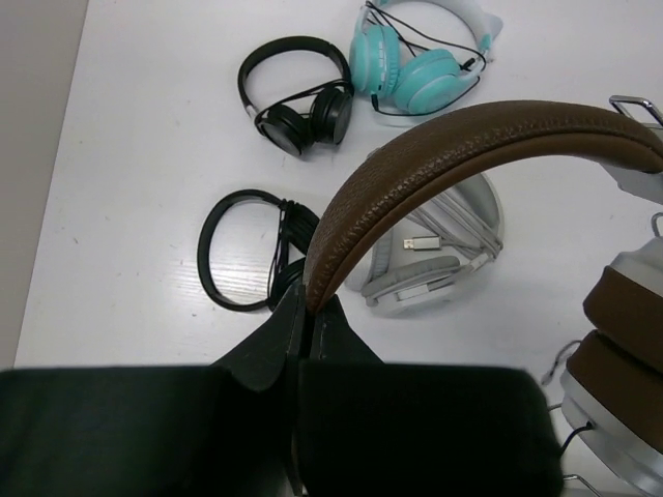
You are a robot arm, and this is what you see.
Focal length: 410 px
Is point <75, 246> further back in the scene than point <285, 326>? yes
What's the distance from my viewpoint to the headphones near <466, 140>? The image puts the headphones near <466, 140> at a depth of 104 millimeters.
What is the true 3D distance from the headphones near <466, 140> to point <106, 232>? The 3D distance between the headphones near <466, 140> and point <106, 232> comes to 531 millimeters.
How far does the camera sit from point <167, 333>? Seen from the camera, point <167, 333> lies at a depth of 506 millimeters.
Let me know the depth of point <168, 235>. The estimated depth of point <168, 235> from the camera is 523 millimeters.
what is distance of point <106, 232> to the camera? The camera's distance to point <106, 232> comes out to 522 millimeters.
